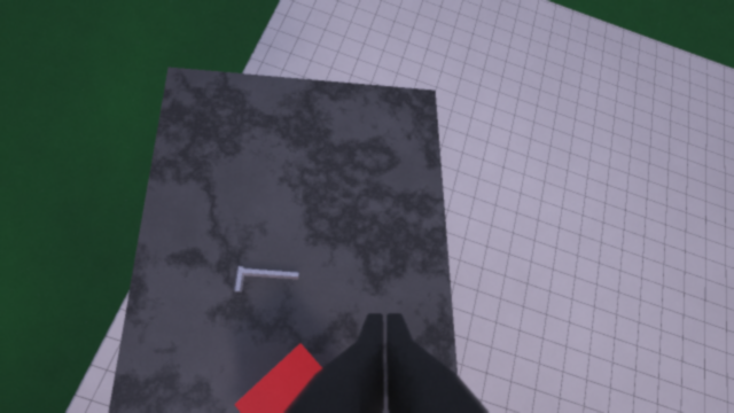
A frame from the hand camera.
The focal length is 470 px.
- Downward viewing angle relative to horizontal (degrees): 66°
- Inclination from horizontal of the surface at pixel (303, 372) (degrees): 0°
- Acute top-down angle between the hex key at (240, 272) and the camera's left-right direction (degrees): 2°
